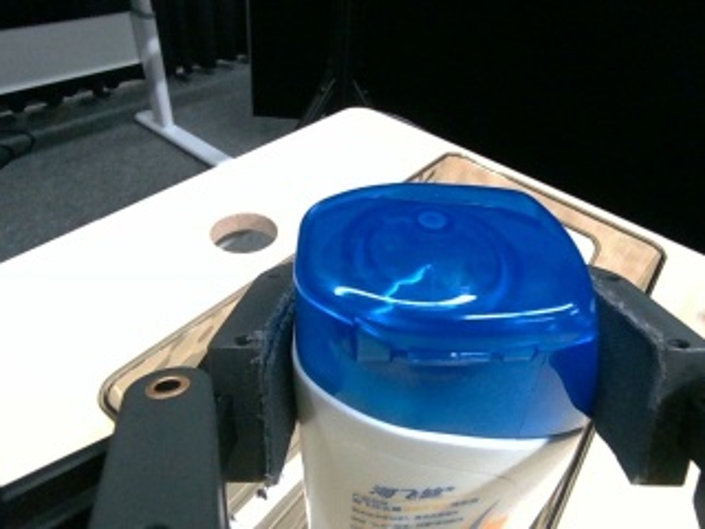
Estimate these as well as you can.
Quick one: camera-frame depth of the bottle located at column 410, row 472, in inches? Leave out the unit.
3.0
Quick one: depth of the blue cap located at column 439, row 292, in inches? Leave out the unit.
2.8
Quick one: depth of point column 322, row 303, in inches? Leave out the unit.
2.9
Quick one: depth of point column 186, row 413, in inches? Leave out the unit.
2.5
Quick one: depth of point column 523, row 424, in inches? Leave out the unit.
2.9
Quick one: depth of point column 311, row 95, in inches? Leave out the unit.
62.8
